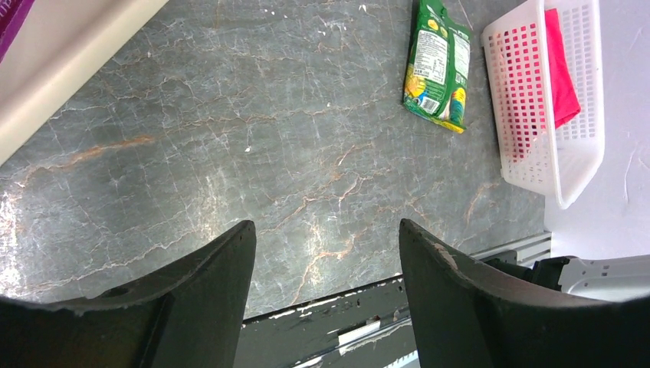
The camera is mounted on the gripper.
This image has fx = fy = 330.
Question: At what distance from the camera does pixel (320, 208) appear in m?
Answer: Looking through the camera, pixel (320, 208) is about 0.359 m away.

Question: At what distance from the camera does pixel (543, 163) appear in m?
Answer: Looking through the camera, pixel (543, 163) is about 0.520 m away.

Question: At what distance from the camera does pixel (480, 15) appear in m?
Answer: Looking through the camera, pixel (480, 15) is about 0.538 m away.

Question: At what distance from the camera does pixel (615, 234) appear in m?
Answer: Looking through the camera, pixel (615, 234) is about 0.689 m away.

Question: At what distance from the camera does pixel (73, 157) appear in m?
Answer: Looking through the camera, pixel (73, 157) is about 0.226 m away.

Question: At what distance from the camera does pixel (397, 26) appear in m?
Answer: Looking through the camera, pixel (397, 26) is about 0.417 m away.

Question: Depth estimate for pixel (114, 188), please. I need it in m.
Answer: The z-distance from the camera to pixel (114, 188) is 0.242 m.

